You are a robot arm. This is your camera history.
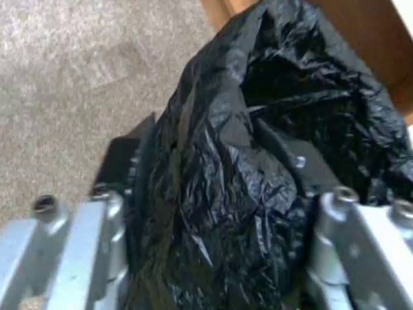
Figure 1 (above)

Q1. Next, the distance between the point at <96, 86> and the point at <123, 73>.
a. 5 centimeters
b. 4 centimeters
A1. a.

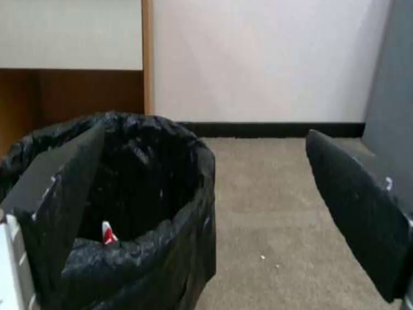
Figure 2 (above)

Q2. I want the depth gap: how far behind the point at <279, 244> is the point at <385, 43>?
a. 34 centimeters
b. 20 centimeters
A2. a.

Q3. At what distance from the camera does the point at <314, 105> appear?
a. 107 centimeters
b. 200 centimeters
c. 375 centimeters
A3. a.

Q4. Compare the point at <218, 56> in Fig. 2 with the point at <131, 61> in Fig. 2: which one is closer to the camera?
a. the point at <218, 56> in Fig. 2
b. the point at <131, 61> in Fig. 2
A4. b.

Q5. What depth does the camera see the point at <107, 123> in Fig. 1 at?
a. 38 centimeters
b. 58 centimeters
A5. a.

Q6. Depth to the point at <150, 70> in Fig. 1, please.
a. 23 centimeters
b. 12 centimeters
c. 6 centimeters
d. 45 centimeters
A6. d.

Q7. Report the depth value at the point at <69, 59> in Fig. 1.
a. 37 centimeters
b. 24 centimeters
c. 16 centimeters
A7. a.

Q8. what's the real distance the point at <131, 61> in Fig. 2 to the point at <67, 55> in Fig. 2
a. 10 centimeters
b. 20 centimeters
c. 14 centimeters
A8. c.

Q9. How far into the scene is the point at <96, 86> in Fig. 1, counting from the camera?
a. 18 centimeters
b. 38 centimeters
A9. b.

